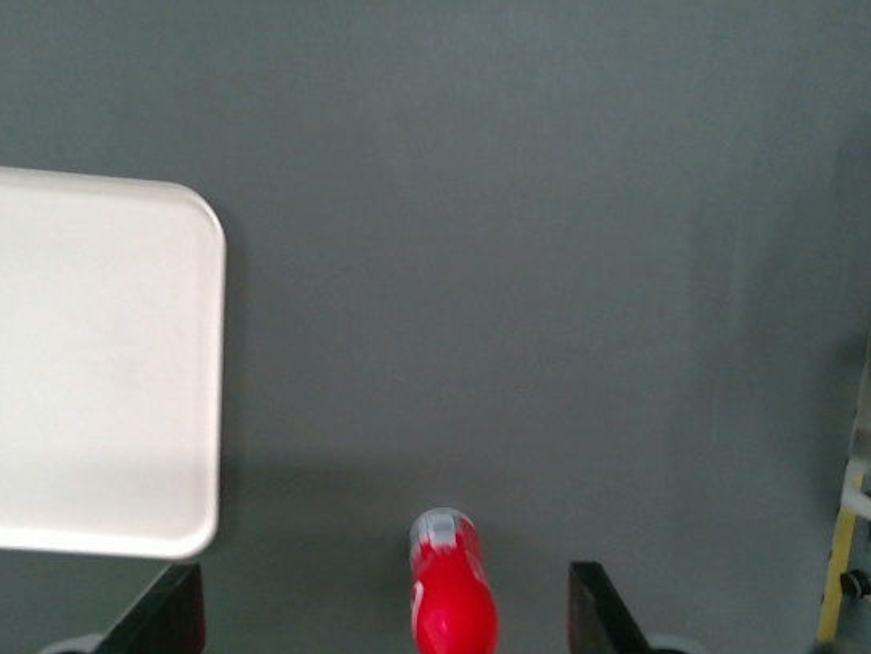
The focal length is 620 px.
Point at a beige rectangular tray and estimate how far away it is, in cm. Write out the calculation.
Position in the image: (41, 376)
Edges: (50, 551), (62, 173)
Size in pixels = √((62 - 50)² + (551 - 173)²) = 378 px
Actual size ≈ 27.3 cm
Depth = focal length · actual size / size in pixels = 620 · 27.3 / 378 = 44.8 cm
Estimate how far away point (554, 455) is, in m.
0.467
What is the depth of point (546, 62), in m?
0.410
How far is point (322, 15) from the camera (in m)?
0.396
